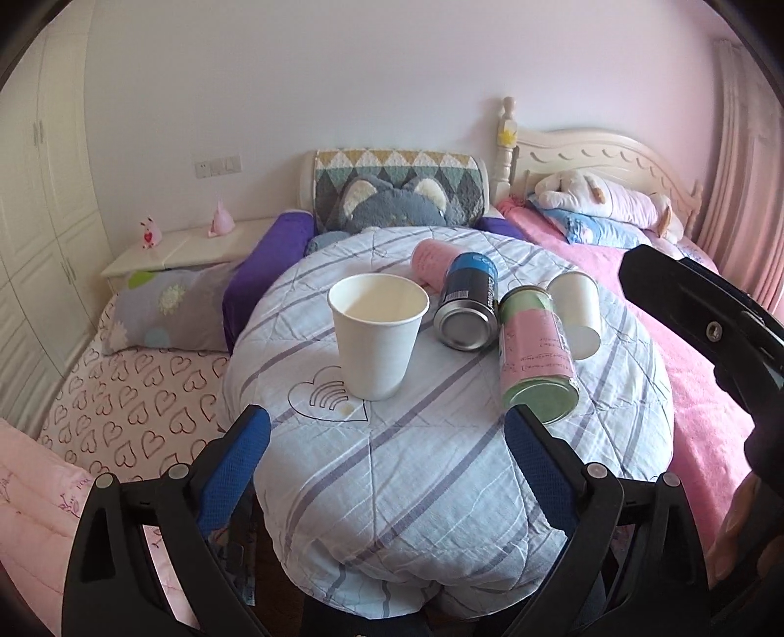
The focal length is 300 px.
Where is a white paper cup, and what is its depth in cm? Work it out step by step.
Position in the image: (377, 310)
Opposite edges: (373, 273), (396, 391)
Span in the image = √((396 - 373)² + (391 - 273)²) = 120 px
Real span ≈ 10.0 cm
Depth = focal length · real span / span in the image = 300 · 10.0 / 120 = 25.0 cm
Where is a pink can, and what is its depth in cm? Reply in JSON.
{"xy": [431, 259], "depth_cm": 37.5}
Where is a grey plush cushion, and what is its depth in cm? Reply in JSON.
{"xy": [170, 308], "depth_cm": 86.5}
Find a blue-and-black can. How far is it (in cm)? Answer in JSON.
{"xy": [466, 315], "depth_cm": 27.8}
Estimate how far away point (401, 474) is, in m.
0.199
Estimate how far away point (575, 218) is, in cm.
101.1
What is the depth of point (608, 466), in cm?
18.6
